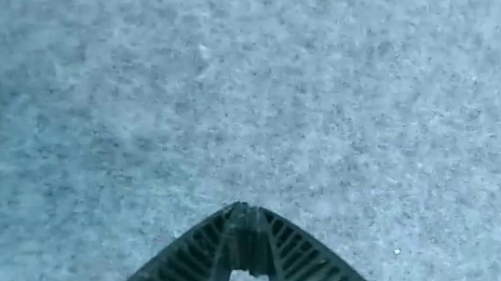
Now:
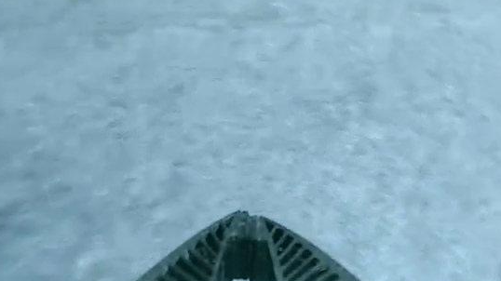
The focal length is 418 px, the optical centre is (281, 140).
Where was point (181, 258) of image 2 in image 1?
on the gripper
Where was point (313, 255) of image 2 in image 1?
on the gripper
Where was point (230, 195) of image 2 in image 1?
[398, 228]
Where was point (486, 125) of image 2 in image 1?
out of view
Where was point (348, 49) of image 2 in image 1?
out of view
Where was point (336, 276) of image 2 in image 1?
on the gripper
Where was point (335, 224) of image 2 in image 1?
out of view
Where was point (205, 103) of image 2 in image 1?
[402, 99]
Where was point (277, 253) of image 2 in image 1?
on the gripper
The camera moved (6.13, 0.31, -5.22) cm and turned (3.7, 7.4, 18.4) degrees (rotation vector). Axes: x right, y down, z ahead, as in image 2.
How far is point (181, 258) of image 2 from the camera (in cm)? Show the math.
In image 1: it moves with the camera, so can't triangulate
Depth by eye ≈ 9.9 cm
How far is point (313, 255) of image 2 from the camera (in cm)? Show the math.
In image 1: it moves with the camera, so can't triangulate
Depth by eye ≈ 10.2 cm
